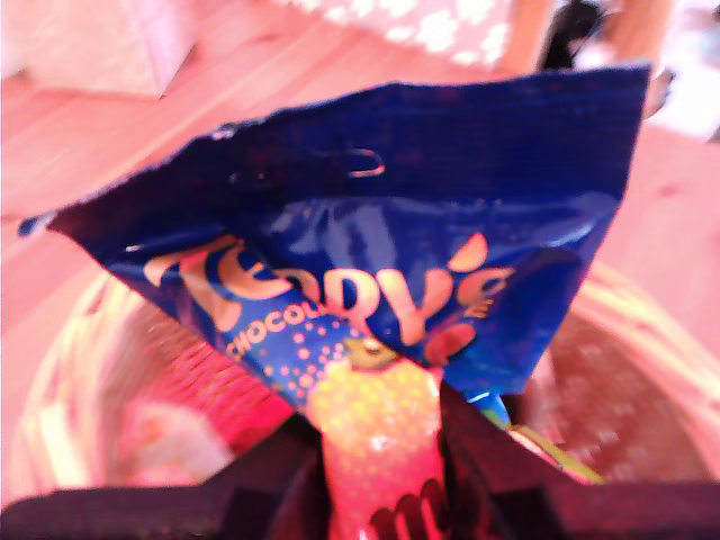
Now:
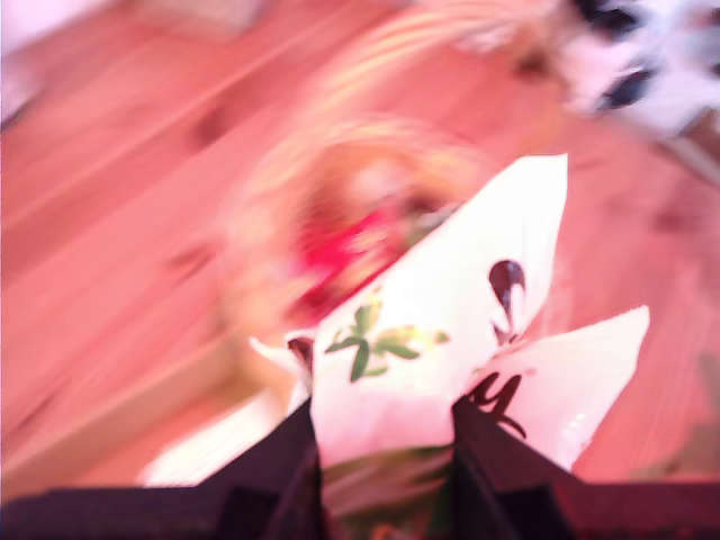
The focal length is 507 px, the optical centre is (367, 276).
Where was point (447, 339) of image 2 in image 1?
out of view
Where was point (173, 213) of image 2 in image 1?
hidden
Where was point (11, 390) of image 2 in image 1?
out of view
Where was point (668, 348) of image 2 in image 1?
out of view
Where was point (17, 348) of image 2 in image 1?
out of view
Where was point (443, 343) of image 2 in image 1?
out of view
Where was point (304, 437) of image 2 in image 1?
on the gripper
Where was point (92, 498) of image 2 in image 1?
on the gripper
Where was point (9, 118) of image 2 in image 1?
out of view
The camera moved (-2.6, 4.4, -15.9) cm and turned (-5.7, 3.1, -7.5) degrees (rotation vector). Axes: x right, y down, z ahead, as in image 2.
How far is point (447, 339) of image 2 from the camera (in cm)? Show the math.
Match in image 1: out of view, so can't triangulate
Depth ≈ 10.7 cm
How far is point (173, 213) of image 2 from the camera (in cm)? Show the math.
Match in image 1: hidden, so can't triangulate
Depth ≈ 43.3 cm
